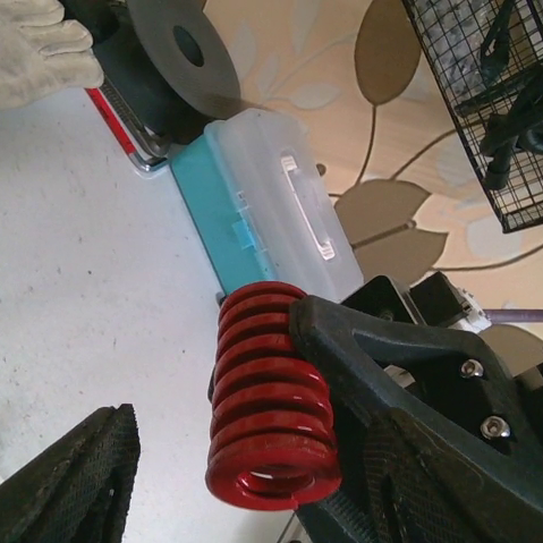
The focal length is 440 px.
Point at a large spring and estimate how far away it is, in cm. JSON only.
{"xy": [273, 456], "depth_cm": 8.5}
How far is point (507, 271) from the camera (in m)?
0.538
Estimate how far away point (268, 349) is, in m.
0.102
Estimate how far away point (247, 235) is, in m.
0.509
